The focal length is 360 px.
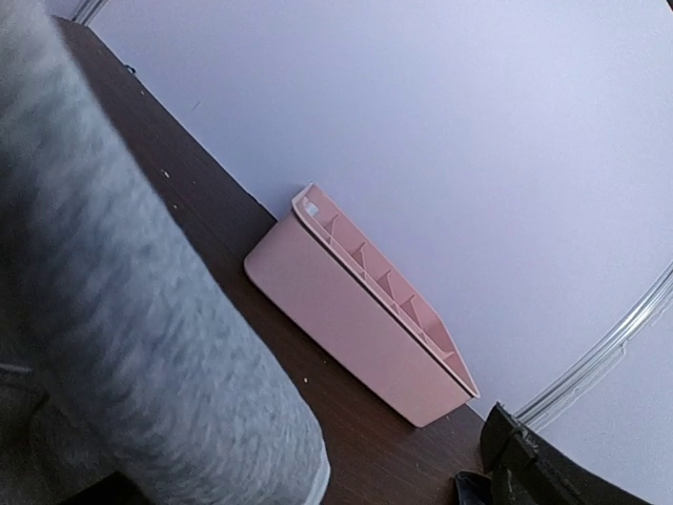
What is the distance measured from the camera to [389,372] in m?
0.352

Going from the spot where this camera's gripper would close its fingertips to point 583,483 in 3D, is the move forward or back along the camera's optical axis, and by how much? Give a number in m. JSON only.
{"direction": "back", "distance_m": 0.041}

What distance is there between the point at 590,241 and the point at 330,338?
21.83 inches

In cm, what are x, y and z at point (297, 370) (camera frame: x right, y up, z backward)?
(-3.8, -10.2, -28.9)

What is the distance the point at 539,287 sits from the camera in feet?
1.960

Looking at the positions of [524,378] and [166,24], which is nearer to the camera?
[166,24]

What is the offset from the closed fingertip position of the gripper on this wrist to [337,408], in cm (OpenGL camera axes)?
(-0.6, -8.4, -19.9)

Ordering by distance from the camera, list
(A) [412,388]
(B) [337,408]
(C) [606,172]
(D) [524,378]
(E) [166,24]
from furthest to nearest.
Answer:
(D) [524,378]
(C) [606,172]
(E) [166,24]
(A) [412,388]
(B) [337,408]

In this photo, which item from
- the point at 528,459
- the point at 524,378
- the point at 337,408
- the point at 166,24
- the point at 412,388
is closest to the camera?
the point at 528,459

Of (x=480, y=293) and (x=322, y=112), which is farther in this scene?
(x=480, y=293)

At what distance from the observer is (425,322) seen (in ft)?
1.851

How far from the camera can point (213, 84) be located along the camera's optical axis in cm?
49.0

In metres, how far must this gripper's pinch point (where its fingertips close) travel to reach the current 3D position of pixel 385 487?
0.215

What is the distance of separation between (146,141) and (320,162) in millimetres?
260

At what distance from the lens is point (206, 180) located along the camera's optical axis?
1.388 ft

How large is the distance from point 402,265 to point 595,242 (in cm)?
40.0

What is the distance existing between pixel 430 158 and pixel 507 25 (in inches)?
10.96

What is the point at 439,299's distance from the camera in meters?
0.597

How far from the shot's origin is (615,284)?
1.980ft

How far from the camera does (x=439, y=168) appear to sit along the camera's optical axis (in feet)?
1.761

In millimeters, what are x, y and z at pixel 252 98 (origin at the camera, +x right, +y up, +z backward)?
(-136, 232, -500)

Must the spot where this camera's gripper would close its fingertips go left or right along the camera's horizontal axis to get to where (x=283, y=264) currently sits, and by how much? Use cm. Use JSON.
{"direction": "left", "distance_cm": 5.4}

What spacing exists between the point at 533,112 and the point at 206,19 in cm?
55.9

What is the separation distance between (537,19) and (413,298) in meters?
0.539

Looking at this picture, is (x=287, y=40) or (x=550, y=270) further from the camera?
(x=550, y=270)

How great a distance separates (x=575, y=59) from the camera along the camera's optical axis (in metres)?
0.484

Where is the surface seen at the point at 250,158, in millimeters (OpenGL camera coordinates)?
(-140, 141, -524)
